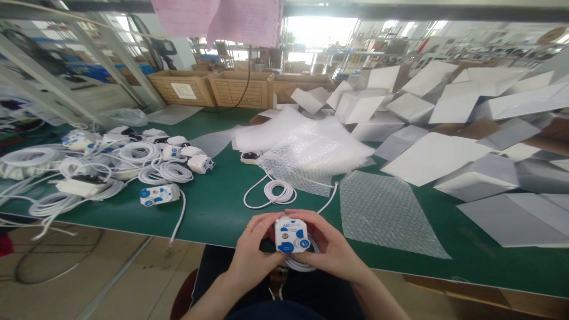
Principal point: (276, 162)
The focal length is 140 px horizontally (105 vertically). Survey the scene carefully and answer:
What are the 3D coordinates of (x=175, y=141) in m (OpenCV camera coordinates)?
(-0.327, -0.090, 0.459)

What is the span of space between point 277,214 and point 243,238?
7.5 centimetres

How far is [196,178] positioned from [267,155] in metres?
0.233

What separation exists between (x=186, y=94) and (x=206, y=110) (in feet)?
0.466

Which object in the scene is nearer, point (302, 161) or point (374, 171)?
point (302, 161)

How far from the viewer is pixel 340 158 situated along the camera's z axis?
14.14 inches

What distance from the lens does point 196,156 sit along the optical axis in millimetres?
404

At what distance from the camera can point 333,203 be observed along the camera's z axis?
36.1cm

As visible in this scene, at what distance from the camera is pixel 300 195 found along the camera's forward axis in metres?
0.371

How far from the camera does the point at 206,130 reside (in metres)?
1.073

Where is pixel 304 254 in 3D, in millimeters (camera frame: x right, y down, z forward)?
(45, 192, 222)

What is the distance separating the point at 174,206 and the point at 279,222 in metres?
0.282

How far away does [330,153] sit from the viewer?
35.6 centimetres

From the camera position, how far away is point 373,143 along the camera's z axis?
24.17 inches

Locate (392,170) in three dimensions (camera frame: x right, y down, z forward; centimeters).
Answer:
(34.6, 3.2, 41.6)

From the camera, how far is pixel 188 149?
16.88 inches

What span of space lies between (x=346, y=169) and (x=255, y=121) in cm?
44.9

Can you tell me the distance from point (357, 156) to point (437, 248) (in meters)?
0.288

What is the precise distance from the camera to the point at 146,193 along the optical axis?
317mm

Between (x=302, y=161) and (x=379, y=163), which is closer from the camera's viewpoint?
(x=302, y=161)
